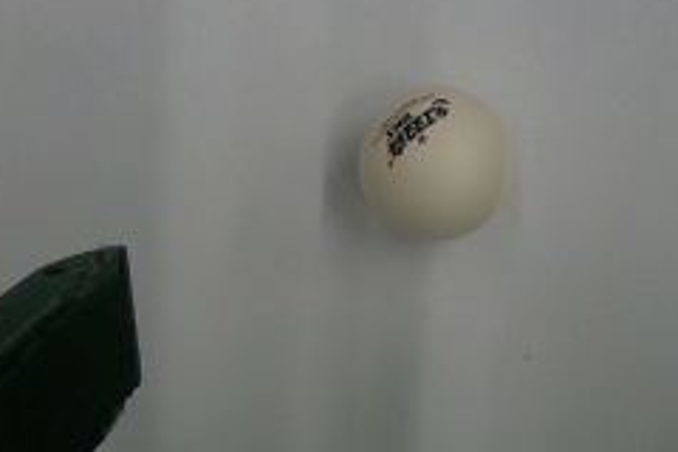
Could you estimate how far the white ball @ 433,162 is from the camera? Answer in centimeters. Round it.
Somewhere near 15cm.
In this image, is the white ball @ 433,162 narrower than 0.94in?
No.
